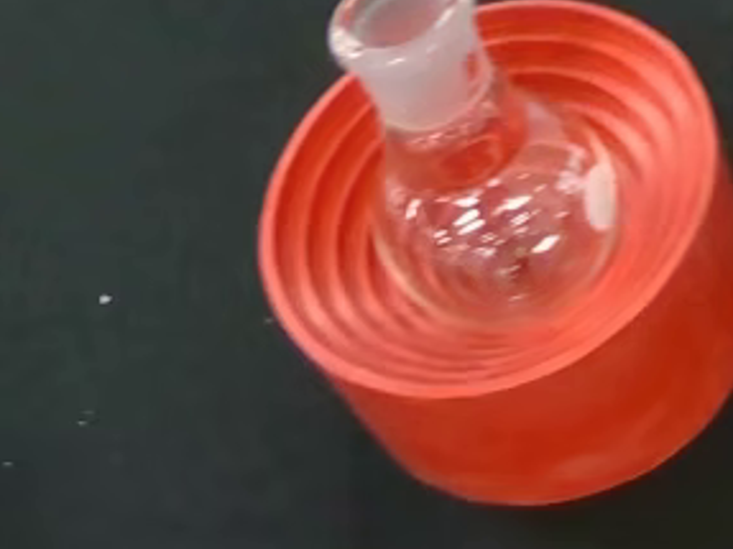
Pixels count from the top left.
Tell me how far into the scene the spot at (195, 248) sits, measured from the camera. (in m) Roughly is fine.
That's 0.40 m.
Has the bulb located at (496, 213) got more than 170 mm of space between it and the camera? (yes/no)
yes
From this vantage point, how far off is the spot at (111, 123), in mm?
Around 431 mm.
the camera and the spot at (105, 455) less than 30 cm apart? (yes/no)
no
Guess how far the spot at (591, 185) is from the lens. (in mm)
Around 303 mm.
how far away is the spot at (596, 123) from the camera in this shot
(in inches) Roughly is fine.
I'd estimate 13 in.
